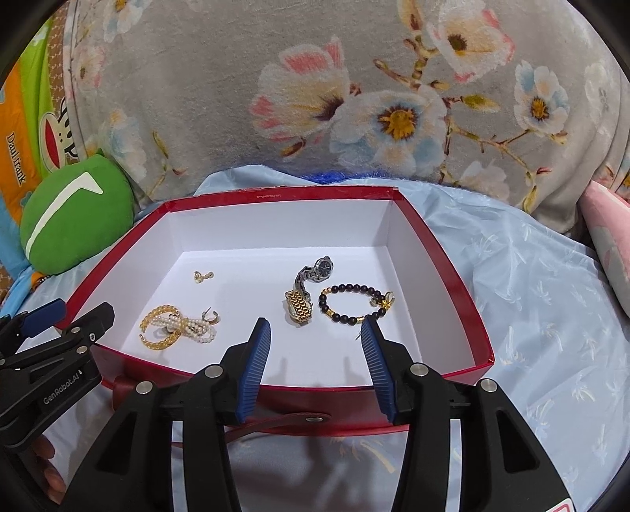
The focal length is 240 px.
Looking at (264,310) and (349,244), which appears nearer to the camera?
(264,310)

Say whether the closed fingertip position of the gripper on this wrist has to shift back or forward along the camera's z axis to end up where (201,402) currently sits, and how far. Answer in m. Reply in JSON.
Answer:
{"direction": "back", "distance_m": 0.070}

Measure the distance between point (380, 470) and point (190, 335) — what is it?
0.212 meters

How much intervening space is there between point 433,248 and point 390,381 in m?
0.146

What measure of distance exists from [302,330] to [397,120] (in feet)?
1.196

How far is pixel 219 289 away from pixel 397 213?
0.769 feet

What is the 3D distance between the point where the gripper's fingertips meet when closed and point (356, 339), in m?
0.102

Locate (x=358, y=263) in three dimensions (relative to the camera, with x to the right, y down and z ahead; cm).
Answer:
(5.4, -0.1, 31.1)

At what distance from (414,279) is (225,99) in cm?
42.1

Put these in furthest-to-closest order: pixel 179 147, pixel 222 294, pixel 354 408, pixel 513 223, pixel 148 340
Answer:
pixel 179 147 → pixel 513 223 → pixel 222 294 → pixel 148 340 → pixel 354 408

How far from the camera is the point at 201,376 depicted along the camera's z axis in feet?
0.234

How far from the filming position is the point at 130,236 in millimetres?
230

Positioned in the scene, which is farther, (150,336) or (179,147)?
(179,147)

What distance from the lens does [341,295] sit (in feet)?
0.873

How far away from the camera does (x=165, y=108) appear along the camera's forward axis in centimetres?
33.8

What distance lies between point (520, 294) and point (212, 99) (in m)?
0.586

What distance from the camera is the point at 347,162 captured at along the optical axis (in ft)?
1.407

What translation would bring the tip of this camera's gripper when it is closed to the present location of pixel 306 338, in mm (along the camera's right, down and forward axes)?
(-11, 33, 93)

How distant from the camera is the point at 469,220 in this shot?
0.313 meters

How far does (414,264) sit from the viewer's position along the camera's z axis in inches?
9.07

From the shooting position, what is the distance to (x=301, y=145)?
41.1cm

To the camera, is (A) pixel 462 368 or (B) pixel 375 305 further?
(B) pixel 375 305

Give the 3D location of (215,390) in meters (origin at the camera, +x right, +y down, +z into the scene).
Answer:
(-0.033, 0.041, 0.068)

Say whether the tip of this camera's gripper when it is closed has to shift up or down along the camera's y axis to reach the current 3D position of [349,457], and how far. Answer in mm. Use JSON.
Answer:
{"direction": "down", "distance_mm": 99}

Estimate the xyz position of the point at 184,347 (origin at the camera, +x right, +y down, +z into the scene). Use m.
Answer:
(-0.133, 0.084, 0.210)

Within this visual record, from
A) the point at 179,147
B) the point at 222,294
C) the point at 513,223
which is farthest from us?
the point at 179,147

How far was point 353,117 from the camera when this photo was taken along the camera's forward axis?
1.181ft
